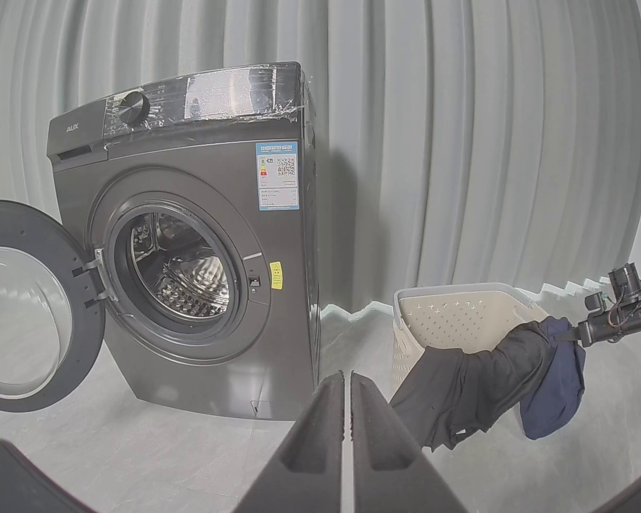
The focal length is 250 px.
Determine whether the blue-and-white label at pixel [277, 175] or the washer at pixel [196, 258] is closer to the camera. The blue-and-white label is in front.
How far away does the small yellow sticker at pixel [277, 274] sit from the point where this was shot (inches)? About 18.2 in from the camera.
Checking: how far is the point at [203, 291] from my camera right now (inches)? It's 30.4 in away.
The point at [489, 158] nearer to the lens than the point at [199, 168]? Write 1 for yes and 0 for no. 0
